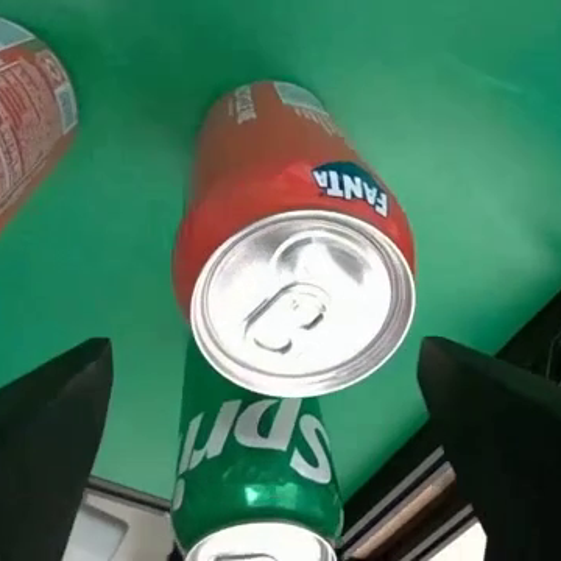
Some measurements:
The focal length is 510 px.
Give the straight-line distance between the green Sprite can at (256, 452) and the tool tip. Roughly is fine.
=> 0.09 metres
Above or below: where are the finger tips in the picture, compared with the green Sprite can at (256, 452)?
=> Above
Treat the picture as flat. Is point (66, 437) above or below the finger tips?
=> Below
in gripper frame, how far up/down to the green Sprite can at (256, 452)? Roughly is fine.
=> Down: 0.07 metres
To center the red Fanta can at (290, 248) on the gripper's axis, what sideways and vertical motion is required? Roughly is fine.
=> Right: 0.00 metres, up: 0.02 metres
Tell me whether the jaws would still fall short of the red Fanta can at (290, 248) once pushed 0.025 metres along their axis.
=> No
